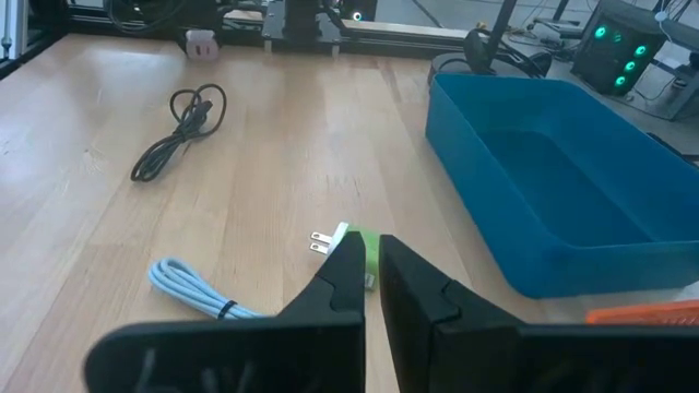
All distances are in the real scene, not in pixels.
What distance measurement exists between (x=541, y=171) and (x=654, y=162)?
0.317ft

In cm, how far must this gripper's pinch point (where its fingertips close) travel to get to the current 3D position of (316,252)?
17.0

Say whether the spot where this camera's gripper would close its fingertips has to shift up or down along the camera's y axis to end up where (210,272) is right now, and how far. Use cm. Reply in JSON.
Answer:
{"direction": "down", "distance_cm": 3.7}

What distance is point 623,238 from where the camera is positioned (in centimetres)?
32.5

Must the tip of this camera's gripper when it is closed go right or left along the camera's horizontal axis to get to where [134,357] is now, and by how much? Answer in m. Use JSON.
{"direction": "left", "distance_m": 0.032}

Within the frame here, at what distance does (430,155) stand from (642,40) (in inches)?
130.42

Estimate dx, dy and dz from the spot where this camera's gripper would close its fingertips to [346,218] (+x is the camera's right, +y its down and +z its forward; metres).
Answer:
(-0.013, 0.003, 0.196)

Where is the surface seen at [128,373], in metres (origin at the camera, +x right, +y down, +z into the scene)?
(-0.023, 0.019, 0.036)

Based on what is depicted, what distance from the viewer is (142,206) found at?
0.288m

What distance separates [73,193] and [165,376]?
1.077ft

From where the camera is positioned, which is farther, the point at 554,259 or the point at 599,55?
the point at 599,55

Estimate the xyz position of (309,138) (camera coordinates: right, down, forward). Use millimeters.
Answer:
(-44, -61, 390)

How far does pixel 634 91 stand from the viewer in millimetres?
2991

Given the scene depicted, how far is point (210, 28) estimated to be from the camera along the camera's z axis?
50.4 centimetres

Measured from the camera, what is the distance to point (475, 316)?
2.38 inches

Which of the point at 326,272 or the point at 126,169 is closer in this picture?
the point at 326,272

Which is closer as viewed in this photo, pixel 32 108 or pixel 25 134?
pixel 25 134

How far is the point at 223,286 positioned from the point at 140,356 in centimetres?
22.2

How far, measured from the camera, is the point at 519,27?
351.8 cm

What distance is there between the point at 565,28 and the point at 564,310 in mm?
4073

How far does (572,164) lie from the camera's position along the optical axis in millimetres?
409

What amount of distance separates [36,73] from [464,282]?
21.21 inches

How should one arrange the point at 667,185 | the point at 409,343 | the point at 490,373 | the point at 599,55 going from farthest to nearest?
the point at 599,55
the point at 667,185
the point at 409,343
the point at 490,373

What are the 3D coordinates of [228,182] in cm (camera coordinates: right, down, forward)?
(-11.0, -1.0, 32.2)

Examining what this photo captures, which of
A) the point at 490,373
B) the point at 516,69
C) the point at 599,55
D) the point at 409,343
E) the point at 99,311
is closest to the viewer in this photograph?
the point at 490,373

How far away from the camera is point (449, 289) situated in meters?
0.070

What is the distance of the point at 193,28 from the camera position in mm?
499
